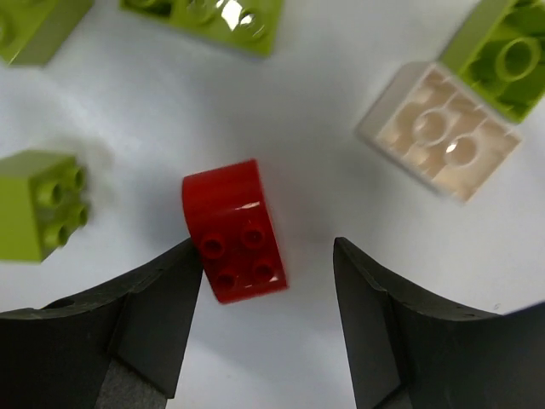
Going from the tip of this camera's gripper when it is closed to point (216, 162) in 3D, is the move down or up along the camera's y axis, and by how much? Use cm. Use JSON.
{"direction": "up", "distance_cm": 3.5}

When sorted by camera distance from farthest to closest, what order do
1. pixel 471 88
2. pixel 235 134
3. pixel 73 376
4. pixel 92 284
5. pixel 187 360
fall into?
pixel 187 360, pixel 92 284, pixel 235 134, pixel 471 88, pixel 73 376

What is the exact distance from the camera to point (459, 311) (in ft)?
0.225

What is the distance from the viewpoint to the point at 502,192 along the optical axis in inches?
5.97

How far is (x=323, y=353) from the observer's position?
181 millimetres

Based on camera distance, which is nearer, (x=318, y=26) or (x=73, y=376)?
(x=73, y=376)

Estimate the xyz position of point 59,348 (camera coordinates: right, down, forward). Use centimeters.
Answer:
(-3.6, 2.4, 5.4)

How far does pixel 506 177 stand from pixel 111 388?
0.166 m

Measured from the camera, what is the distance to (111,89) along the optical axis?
0.404ft

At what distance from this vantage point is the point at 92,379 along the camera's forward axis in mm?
65

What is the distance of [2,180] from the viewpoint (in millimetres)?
103

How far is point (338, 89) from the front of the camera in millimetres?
129

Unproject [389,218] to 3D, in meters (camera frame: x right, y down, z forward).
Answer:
(0.050, 0.008, 0.152)

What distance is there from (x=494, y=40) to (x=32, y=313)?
0.483ft

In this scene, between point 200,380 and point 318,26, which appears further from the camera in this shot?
point 200,380

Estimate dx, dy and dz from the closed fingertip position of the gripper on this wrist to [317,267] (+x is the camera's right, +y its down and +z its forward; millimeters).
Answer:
(24, 12, 10)

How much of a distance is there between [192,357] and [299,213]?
98mm

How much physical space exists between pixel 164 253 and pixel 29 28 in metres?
0.080

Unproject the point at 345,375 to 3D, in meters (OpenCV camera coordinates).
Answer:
(0.037, 0.099, 0.189)

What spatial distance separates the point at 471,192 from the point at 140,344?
12.3 cm

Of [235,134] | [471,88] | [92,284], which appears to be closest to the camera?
[471,88]

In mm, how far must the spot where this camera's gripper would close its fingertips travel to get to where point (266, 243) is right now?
24

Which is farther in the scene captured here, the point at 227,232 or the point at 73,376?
the point at 227,232

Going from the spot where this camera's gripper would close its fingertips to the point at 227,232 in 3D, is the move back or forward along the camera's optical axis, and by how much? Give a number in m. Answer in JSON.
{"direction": "back", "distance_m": 0.027}

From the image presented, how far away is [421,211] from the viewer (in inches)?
5.99

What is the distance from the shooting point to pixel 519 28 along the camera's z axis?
108 mm

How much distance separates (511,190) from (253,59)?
12.8 cm
